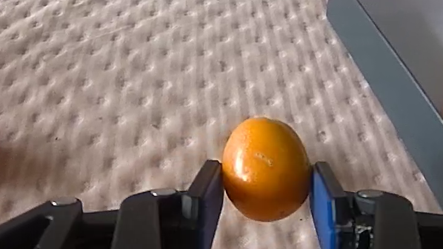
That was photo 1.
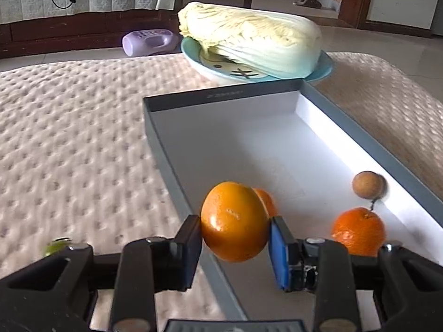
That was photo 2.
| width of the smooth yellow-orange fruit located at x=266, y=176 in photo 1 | 0.028 meters |
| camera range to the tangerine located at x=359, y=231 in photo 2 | 0.212 meters |
